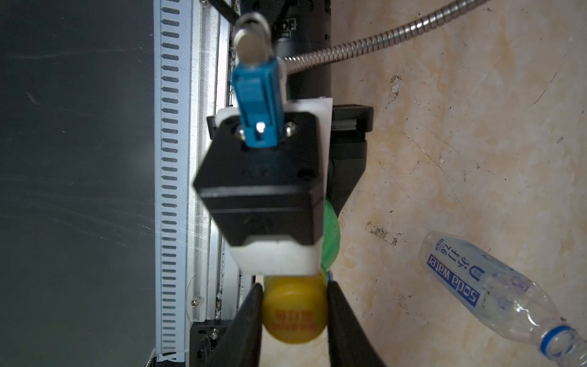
If the photo is flipped horizontally, on which side of the bottle at <508, 302> would the yellow cap at <294, 297> appear: left or right?
right
The bottle at <508, 302> should sit in the middle of the final image. Trimming is not allowed, only adding canvas: which side, right or left?
right
